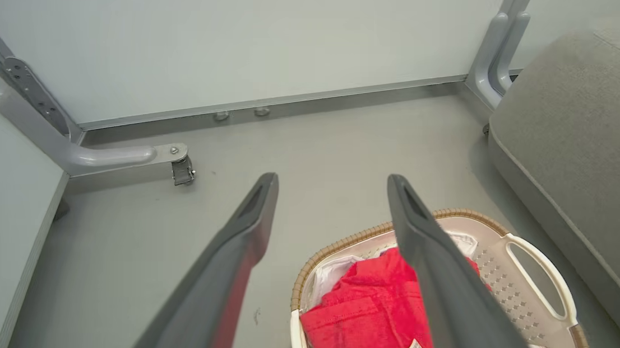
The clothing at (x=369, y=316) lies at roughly 29.3 cm from the camera.
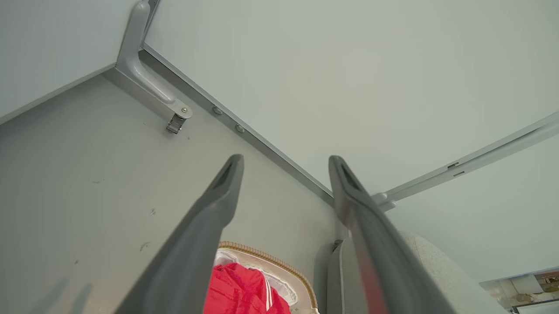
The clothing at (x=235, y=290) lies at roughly 37.8 cm from the camera.
